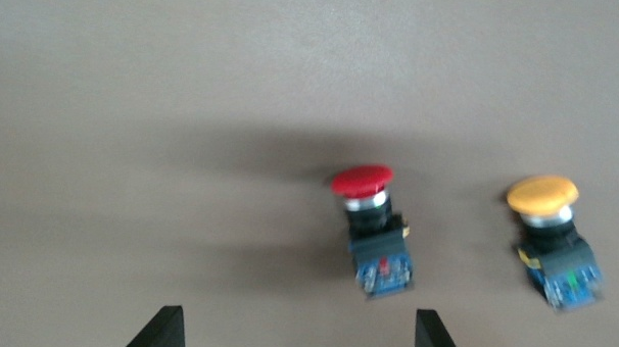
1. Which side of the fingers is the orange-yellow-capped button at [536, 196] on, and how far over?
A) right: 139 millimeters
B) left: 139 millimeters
A)
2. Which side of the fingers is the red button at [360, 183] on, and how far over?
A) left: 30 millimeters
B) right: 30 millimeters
B)
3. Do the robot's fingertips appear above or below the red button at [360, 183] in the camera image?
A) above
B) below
B)
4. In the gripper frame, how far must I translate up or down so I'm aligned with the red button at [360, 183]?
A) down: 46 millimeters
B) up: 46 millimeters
B)
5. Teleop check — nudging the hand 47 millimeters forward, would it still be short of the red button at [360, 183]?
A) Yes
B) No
A)
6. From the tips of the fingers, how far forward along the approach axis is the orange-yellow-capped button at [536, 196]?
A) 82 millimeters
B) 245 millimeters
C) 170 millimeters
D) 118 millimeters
A)
